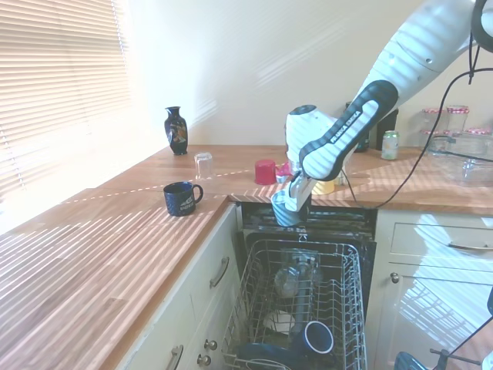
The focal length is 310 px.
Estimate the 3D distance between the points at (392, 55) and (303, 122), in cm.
23.9
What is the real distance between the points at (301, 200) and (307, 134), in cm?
18.4
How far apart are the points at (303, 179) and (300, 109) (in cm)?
18.2
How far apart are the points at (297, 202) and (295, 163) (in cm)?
10.2
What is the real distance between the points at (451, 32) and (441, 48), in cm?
2.5
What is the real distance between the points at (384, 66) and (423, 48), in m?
0.064
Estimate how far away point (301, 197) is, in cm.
82.7
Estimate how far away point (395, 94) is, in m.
0.547
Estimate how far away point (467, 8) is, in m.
0.458
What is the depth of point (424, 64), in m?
0.518
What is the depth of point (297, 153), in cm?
78.6
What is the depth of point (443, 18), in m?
0.475
